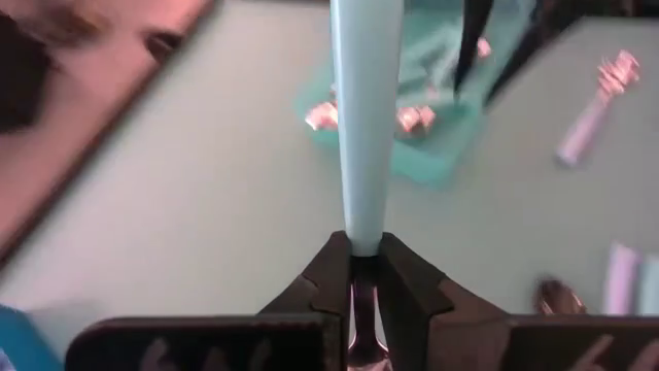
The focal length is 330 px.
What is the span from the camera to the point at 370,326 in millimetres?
104

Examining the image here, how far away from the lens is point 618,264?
27.8 centimetres

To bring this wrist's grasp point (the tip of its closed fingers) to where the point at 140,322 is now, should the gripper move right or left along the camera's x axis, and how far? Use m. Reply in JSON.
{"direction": "left", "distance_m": 0.031}

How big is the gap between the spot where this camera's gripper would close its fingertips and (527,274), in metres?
0.249

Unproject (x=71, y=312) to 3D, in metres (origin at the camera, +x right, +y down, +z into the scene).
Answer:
(-0.291, 0.138, 0.367)

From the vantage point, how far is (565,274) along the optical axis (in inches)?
11.21

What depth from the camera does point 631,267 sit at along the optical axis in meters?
0.276

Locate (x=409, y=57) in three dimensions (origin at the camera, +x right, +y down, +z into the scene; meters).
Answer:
(0.099, -0.170, 0.429)

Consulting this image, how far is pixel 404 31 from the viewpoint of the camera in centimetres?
45.3

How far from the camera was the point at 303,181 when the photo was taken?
0.386 metres

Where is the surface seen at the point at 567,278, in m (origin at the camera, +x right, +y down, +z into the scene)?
(0.202, 0.077, 0.283)

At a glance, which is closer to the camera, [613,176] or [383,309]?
[383,309]

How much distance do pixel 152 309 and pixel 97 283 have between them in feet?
0.285

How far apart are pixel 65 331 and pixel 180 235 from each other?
0.505 ft

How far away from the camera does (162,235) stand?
0.391 meters

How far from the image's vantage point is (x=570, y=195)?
316 mm

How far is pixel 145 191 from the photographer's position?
0.429 m

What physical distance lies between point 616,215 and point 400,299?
32.7 centimetres

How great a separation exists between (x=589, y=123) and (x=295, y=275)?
34.6 centimetres

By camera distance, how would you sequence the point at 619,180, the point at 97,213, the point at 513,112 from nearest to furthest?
the point at 619,180
the point at 513,112
the point at 97,213

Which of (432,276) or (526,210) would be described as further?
(526,210)

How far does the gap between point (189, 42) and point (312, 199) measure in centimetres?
39.3

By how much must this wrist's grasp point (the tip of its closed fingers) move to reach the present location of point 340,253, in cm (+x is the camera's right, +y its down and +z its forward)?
(-0.8, -0.2, -2.1)

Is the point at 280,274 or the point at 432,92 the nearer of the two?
the point at 280,274

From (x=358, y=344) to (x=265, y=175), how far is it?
0.317 meters

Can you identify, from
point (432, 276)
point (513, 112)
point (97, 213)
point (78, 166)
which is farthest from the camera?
point (78, 166)

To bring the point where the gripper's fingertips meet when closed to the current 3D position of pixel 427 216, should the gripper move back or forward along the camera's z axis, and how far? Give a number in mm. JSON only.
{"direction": "forward", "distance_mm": 225}
